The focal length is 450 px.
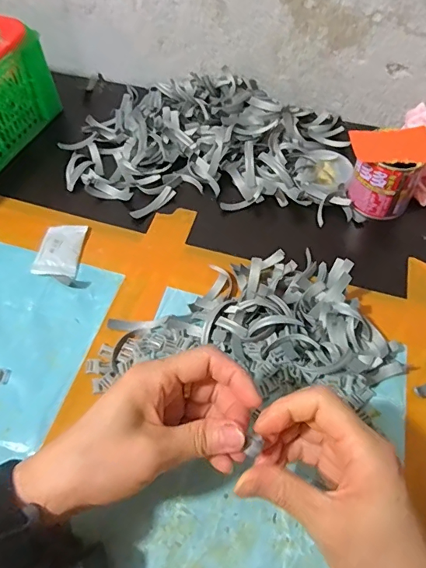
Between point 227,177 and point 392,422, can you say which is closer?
point 392,422

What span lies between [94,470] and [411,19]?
0.520 m

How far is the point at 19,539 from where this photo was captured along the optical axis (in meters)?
0.245

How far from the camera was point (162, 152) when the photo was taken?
0.525 m

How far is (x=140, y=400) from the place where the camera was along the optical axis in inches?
10.45

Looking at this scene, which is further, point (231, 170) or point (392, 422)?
point (231, 170)

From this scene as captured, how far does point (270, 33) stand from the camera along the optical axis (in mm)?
521

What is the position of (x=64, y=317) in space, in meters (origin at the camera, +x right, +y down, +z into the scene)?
(-0.132, 0.029, 0.412)

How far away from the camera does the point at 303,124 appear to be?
0.567 metres

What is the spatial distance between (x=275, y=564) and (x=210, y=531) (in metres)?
0.047

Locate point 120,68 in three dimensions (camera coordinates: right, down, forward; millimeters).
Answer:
(-129, -304, 627)

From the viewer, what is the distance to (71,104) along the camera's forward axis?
601 mm

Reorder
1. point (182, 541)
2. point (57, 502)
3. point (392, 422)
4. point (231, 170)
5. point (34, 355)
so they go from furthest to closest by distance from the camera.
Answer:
point (231, 170) → point (34, 355) → point (392, 422) → point (182, 541) → point (57, 502)

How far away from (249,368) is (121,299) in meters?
0.134

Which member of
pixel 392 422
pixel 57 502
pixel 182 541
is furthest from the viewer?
pixel 392 422

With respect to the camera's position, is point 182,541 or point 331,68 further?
point 331,68

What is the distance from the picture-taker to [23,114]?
0.546 meters

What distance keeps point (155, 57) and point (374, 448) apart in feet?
1.800

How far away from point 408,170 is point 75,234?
33.6 centimetres

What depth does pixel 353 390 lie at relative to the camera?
0.365 m

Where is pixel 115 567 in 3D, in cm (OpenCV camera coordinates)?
(-6.2, 18.3, 30.2)

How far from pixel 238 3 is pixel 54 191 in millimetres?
300

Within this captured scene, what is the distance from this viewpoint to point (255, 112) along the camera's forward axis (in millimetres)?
531
